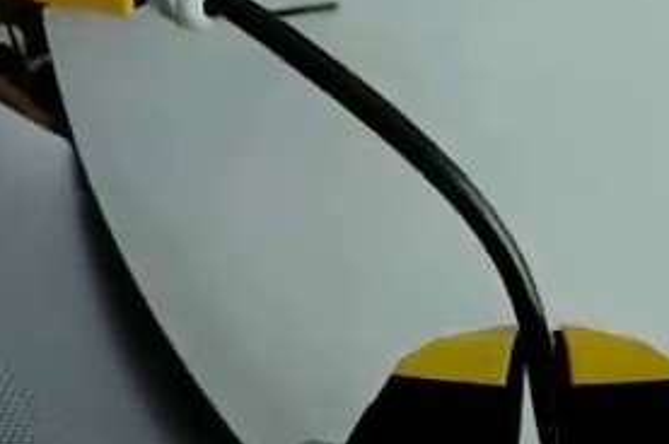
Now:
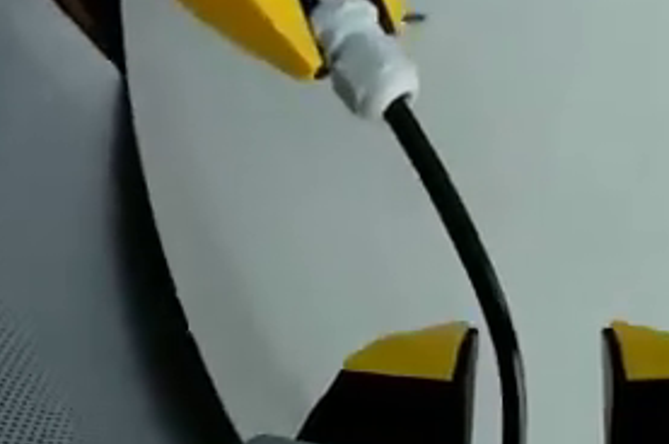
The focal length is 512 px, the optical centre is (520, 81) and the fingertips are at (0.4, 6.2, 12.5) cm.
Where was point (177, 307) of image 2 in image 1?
[165, 342]
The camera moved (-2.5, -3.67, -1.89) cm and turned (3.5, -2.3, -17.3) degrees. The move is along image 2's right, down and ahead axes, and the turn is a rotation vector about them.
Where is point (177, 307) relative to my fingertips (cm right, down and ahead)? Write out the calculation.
Same point in image 1: (165, 342)
Lens distortion: too large to triangulate
Depth ~ 22.3 cm
Right of the camera ~ -19.7 cm
Down from the camera ~ 13.0 cm
Offset = (right, down, depth) - fingertips = (-19.7, 13.0, 22.3) - (0.4, 6.2, 12.5) = (-20.1, 6.8, 9.8) cm
Between the fingers? no
